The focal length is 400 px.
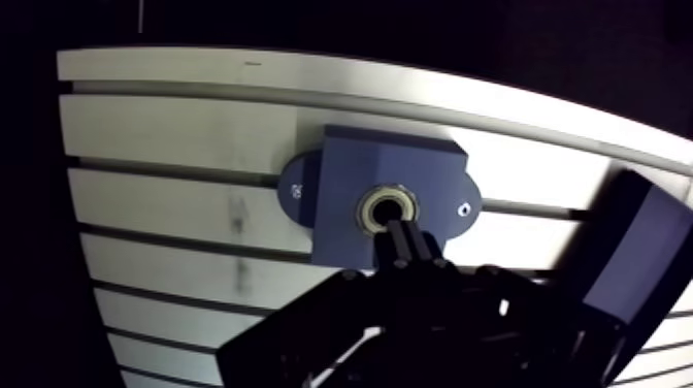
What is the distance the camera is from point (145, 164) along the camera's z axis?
0.754 ft

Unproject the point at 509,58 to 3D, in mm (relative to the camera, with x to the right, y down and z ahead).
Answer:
(101, -79, 197)

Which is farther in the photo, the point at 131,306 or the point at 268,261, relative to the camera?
the point at 131,306

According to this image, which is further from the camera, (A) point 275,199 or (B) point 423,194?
(A) point 275,199

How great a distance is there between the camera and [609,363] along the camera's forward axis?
0.09 metres

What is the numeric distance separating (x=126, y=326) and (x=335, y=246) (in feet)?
0.65

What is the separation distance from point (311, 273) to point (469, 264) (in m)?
0.10

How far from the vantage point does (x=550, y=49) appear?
193mm

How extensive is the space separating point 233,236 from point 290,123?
8.1cm

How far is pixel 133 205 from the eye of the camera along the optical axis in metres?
0.23

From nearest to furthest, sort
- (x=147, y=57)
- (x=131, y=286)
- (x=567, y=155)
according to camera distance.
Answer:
(x=147, y=57)
(x=567, y=155)
(x=131, y=286)

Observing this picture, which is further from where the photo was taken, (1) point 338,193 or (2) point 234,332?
(2) point 234,332

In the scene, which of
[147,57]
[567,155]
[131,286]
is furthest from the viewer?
[131,286]

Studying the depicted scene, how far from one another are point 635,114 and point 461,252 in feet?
0.52

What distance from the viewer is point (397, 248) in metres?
0.15

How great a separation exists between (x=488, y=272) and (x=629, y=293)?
24.6 cm

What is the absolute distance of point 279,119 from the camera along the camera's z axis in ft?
0.70

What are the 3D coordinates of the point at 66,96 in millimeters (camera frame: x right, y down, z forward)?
(-167, -64, 203)

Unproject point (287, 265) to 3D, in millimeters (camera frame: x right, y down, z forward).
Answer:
(-29, 44, 252)

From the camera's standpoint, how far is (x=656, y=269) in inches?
9.89

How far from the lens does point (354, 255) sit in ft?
0.72

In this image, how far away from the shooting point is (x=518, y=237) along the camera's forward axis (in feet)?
0.80

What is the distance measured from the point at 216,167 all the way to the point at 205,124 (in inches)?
1.03
